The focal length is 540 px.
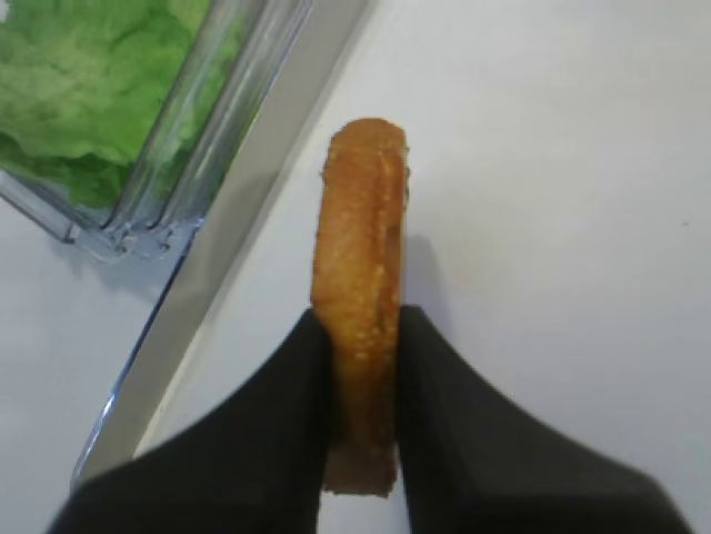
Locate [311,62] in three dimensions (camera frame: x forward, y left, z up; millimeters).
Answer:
(221, 18, 72)

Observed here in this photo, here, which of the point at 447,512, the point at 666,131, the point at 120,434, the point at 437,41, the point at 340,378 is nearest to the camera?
the point at 447,512

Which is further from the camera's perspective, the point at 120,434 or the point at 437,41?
the point at 120,434

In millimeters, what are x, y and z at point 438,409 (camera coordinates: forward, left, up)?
(76, -11, -23)

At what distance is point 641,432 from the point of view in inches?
7.66

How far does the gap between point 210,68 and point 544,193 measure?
0.130 m

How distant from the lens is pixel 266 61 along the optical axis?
21.1 centimetres

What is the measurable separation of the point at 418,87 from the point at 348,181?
0.118m

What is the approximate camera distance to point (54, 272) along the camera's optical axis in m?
0.272

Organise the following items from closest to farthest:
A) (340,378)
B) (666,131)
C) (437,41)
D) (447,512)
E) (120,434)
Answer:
(447,512) → (340,378) → (666,131) → (437,41) → (120,434)

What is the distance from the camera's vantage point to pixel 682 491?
191mm

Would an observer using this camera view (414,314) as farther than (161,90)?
No

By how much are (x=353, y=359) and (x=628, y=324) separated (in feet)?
0.434

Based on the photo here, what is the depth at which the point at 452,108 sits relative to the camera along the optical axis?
0.693 feet

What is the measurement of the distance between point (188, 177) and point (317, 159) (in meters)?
0.053

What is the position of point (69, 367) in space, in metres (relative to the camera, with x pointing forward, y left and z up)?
(0.269, 0.141, -0.062)

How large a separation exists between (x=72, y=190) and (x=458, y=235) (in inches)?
5.44

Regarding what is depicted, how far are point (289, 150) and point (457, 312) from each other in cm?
9.7

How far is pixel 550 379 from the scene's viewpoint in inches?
7.98

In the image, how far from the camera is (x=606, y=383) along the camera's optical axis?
19.7 cm

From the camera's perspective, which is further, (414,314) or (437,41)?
(437,41)

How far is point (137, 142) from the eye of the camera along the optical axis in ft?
0.632

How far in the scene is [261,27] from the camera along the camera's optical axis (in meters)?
0.203
